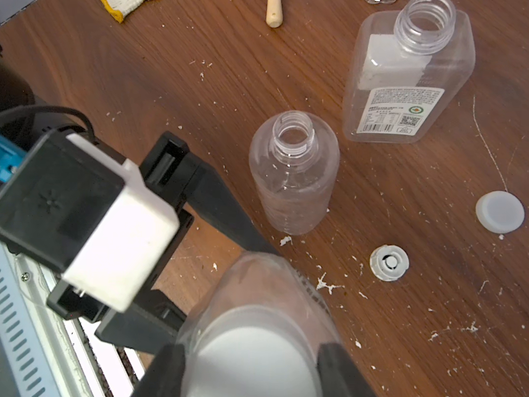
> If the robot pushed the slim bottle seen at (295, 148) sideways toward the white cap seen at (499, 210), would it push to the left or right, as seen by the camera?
right
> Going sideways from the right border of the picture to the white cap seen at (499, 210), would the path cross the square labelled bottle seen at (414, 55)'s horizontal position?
no
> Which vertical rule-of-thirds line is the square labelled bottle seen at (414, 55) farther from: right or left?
left
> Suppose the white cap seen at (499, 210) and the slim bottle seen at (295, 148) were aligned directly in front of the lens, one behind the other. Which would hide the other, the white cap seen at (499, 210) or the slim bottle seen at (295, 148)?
the slim bottle
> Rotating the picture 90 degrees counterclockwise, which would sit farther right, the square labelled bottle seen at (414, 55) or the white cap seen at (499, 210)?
the white cap
